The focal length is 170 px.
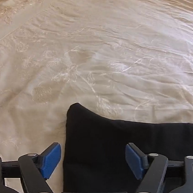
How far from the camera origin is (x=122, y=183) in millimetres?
247

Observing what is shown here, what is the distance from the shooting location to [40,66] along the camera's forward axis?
1.560ft

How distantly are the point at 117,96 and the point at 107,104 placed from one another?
0.103 ft

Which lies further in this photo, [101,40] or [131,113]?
[101,40]

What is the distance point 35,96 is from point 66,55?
0.178 metres

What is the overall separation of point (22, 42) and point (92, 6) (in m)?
0.485

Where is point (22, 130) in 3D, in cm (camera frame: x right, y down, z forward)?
(-15.8, 7.2, 33.7)

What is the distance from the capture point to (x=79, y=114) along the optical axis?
33.4 cm

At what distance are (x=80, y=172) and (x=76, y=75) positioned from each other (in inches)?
10.01

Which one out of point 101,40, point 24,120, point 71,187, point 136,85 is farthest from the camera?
point 101,40

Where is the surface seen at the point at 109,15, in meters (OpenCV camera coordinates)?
(0.064, -0.397, 0.761)

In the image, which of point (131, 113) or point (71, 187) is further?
point (131, 113)

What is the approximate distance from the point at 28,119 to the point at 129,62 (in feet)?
1.036

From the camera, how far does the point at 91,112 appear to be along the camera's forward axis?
0.340 metres

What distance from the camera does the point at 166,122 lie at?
13.43 inches

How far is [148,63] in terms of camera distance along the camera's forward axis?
1.578ft

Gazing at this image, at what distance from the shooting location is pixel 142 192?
61 mm

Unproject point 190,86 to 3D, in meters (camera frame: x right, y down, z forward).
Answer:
(0.256, -0.031, 0.412)

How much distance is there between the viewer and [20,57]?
0.512 m

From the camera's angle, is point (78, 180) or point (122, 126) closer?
point (78, 180)

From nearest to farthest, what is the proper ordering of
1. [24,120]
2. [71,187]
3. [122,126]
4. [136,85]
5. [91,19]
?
[71,187] < [122,126] < [24,120] < [136,85] < [91,19]

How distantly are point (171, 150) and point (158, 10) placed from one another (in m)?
0.887

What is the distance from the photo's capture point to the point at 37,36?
60.8cm
